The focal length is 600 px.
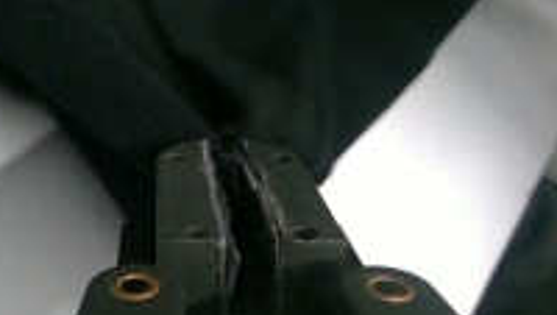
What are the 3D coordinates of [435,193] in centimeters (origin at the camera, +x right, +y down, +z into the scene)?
(5.1, 1.2, 21.6)

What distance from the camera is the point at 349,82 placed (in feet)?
0.652

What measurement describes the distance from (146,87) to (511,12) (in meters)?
0.236

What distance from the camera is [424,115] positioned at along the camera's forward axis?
22.7 cm

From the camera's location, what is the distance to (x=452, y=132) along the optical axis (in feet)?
0.767

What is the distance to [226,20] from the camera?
16.8 cm

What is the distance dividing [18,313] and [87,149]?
0.129 ft

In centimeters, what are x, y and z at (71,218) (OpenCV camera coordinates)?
(-4.7, 1.4, 13.2)

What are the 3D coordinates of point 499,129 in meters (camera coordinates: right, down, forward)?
(0.084, -0.011, 0.254)

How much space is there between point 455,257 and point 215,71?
0.115 meters

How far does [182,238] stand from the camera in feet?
0.251

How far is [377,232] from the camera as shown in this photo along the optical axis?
0.630 ft

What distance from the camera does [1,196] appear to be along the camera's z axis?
0.405 feet

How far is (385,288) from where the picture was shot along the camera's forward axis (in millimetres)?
75

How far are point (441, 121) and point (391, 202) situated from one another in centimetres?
4.8

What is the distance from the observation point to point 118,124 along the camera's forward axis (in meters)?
0.099

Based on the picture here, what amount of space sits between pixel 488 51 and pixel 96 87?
0.692 feet
